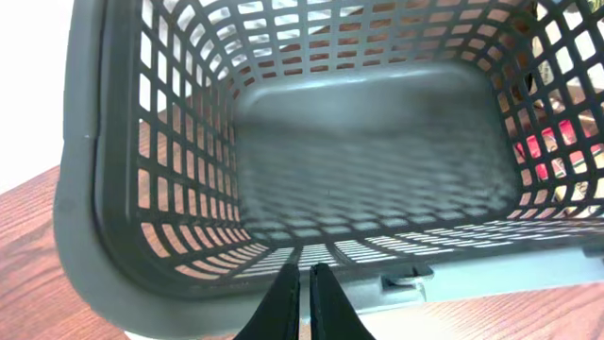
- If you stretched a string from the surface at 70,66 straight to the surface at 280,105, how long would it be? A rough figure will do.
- Approximately 280 mm.
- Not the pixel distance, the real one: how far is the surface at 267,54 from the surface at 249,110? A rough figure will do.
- Approximately 84 mm.
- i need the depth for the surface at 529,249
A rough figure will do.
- Approximately 146 mm.
